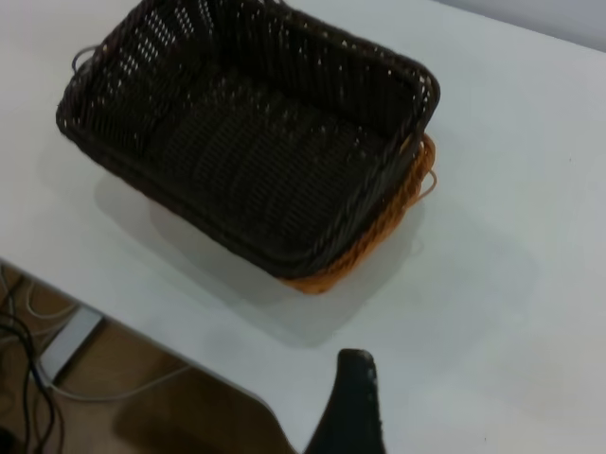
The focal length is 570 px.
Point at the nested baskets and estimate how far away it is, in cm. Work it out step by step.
Position in the image: (256, 151)
Edges: (110, 33), (409, 206)
Span in pixels = √((409 - 110)² + (206 - 33)²) = 345 px
Actual span ≈ 31.9 cm
Depth = focal length × actual span / span in pixels = 570 × 31.9 / 345 = 52.7 cm
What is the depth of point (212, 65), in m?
0.630
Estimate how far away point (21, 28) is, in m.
0.769
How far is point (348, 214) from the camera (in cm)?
40.8
